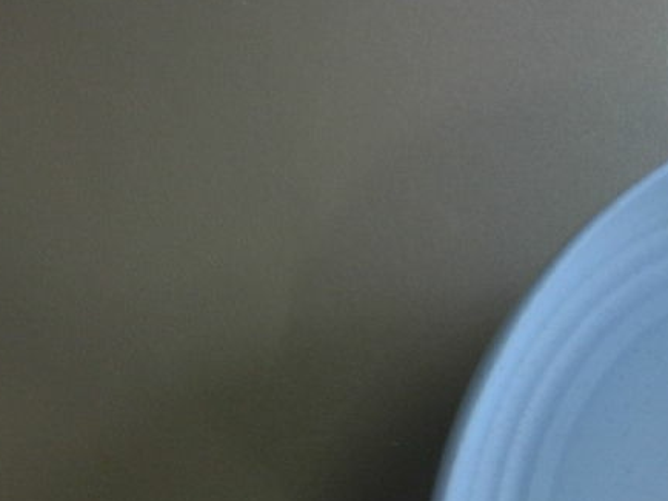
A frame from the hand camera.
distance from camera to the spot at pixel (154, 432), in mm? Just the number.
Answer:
191
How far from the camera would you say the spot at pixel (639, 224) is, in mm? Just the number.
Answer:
180
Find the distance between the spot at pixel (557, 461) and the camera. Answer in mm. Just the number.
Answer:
188
